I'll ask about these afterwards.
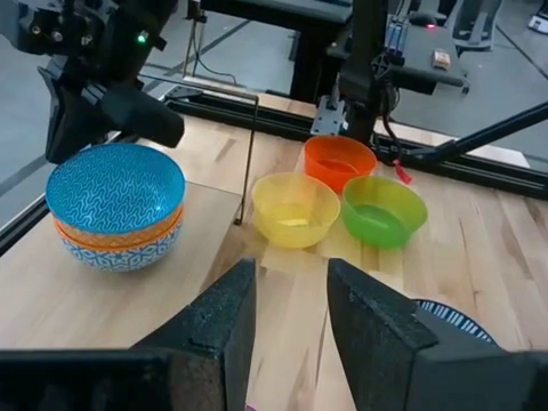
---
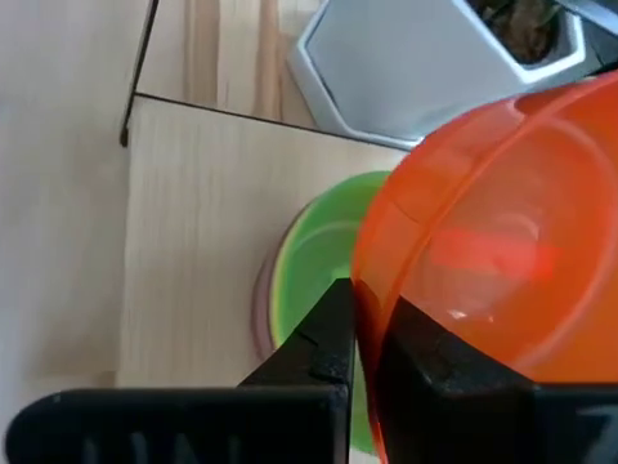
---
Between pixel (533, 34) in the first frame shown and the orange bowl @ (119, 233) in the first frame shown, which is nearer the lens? orange bowl @ (119, 233) in the first frame shown
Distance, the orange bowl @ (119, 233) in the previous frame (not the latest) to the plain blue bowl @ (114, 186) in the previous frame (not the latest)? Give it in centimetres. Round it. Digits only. 7
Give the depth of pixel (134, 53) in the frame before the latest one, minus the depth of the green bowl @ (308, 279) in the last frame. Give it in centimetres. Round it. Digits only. 16
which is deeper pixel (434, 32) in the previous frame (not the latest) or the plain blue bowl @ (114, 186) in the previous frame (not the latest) pixel (434, 32) in the previous frame (not the latest)
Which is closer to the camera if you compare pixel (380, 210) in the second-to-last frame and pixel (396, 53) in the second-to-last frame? pixel (380, 210) in the second-to-last frame
